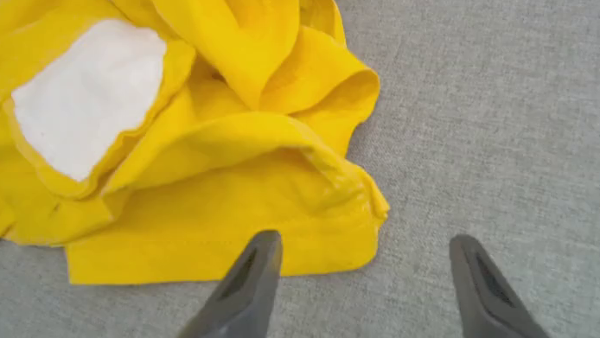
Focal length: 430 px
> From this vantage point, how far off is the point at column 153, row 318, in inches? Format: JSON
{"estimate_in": 5.8}
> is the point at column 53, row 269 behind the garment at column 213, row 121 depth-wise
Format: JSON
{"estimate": true}
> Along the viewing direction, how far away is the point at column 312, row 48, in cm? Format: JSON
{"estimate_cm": 15.1}
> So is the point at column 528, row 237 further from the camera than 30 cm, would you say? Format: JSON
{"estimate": false}
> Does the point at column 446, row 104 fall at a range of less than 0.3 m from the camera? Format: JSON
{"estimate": true}
